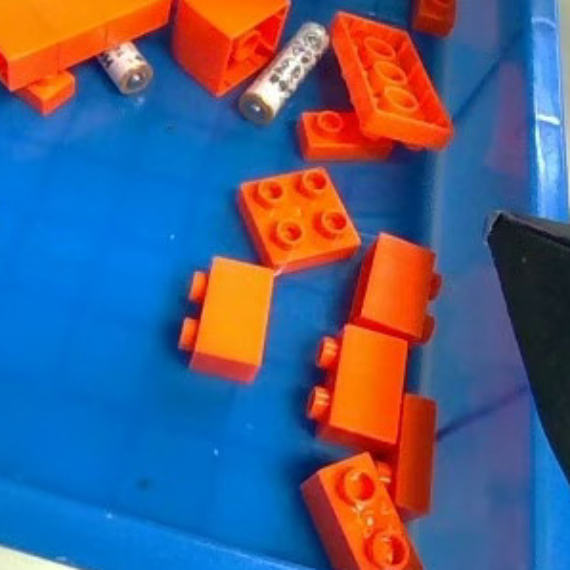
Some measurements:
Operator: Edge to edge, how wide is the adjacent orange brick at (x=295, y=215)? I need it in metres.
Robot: 0.029 m
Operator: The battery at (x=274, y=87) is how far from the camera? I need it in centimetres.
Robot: 24.9 cm
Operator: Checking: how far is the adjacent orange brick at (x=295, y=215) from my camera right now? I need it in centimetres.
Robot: 22.8 cm
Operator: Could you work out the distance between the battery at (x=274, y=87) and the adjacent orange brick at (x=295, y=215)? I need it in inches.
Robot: 1.9 in
